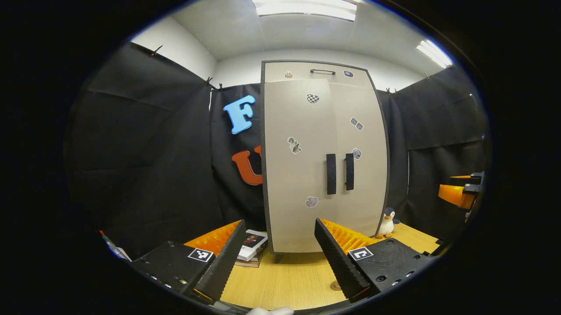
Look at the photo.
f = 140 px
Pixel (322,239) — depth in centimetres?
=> The depth is 10.8 cm.
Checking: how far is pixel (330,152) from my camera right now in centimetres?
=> It's about 42.8 cm away.
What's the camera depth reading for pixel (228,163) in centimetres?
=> 102.8 cm.
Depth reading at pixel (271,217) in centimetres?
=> 43.5 cm, roughly.
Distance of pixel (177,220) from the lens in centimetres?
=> Looks like 55.8 cm.
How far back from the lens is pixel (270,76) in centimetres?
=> Estimated at 45.2 cm.
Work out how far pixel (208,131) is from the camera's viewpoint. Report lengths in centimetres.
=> I'd say 92.2 cm.
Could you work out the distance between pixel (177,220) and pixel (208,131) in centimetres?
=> ~73.0 cm
